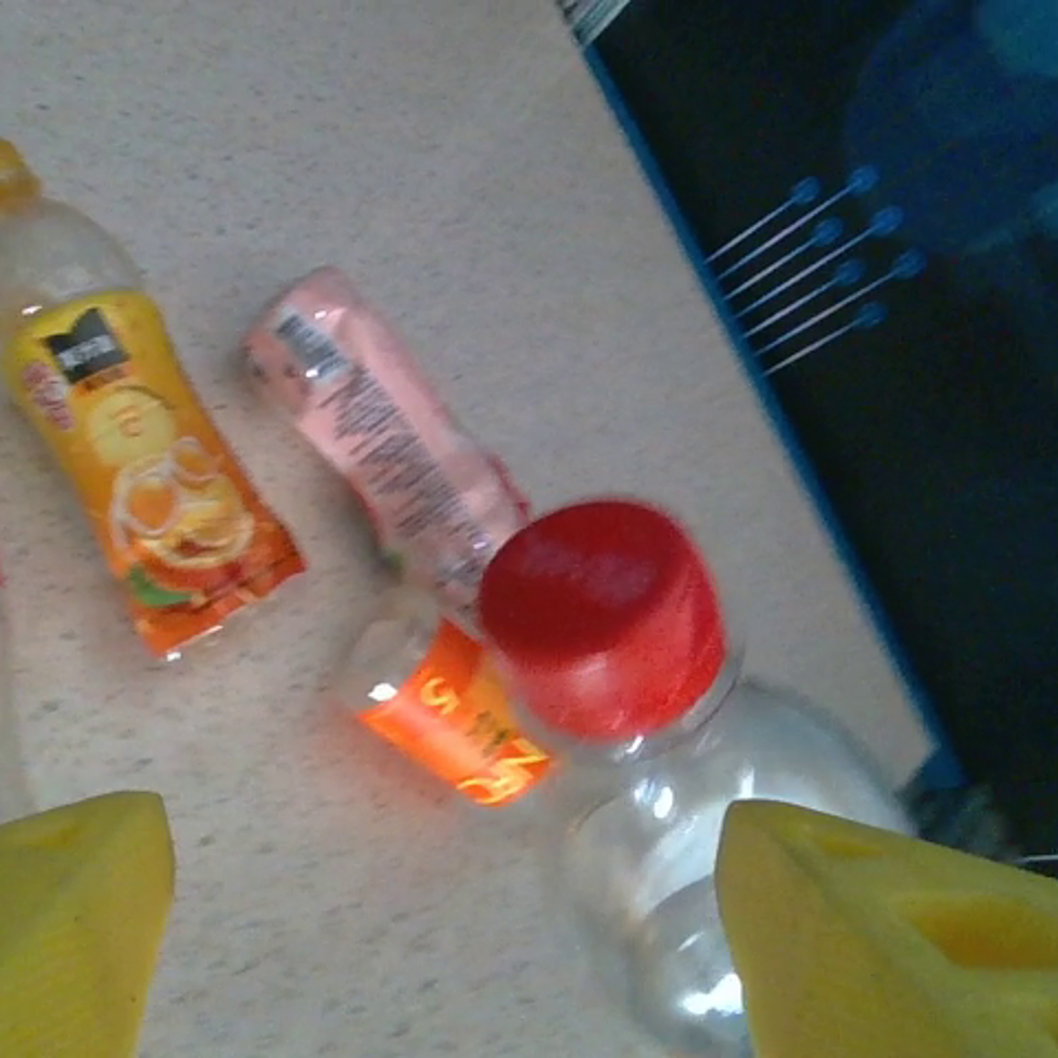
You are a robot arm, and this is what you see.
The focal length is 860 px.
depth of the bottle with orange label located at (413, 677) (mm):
322
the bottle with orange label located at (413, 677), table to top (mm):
63
